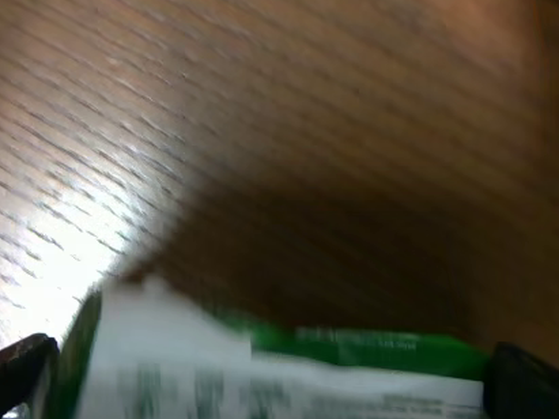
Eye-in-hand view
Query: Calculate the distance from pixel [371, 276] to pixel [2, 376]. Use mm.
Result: 77mm
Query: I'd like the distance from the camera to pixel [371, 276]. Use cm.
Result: 10.3cm
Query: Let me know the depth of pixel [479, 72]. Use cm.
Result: 9.4cm
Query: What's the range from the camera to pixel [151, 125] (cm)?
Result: 9.9cm
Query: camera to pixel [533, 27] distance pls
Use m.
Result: 0.092m
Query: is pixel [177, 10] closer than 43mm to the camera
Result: no
